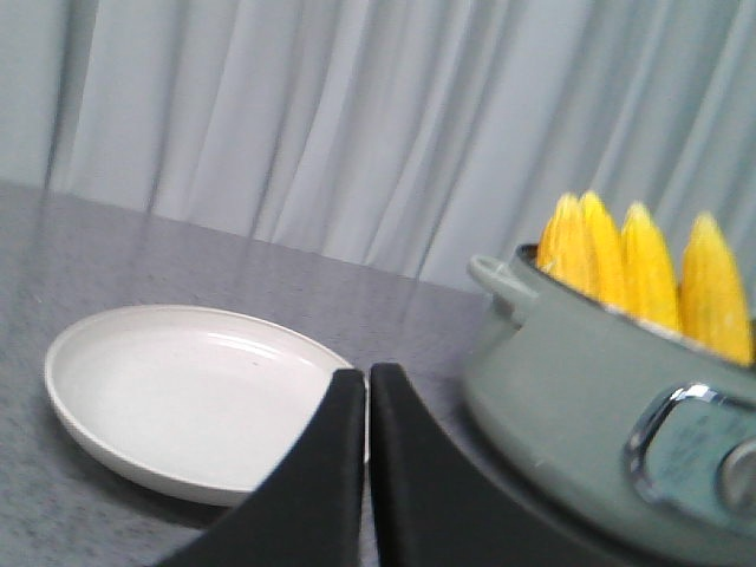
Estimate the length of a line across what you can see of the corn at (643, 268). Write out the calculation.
Physical span ≈ 3.8 cm
Endpoints: (625, 271), (671, 265)
Apparent span = √((671 − 625)² + (271 − 265)²) = 46 px
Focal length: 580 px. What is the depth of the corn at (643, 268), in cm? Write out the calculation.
Distance = focal length × physical span ÷ apparent span = 580 × 3.8 ÷ 46 = 47.9 cm
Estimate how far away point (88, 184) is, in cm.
72.2
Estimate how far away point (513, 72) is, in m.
0.772
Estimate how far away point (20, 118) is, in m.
0.685
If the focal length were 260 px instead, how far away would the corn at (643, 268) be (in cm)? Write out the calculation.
Distance = focal length × physical span ÷ apparent span = 260 × 3.8 ÷ 46 = 21.5 cm
